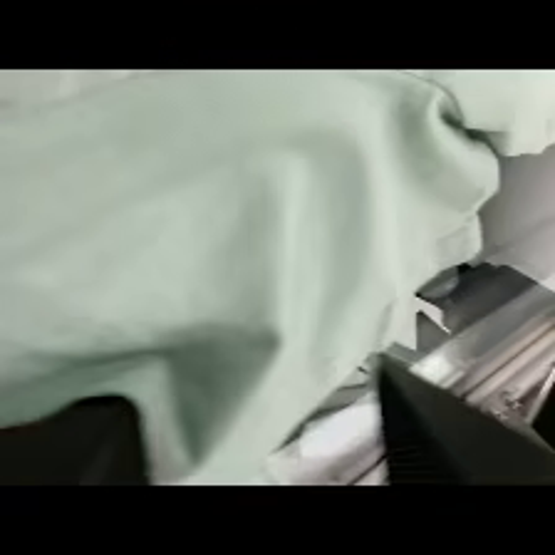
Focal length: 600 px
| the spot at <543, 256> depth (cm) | 39.1 |
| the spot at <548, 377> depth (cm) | 47.5 |
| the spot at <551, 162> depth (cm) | 31.6 |
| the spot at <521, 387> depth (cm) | 47.4 |
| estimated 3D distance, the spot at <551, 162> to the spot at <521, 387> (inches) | 8.8 |
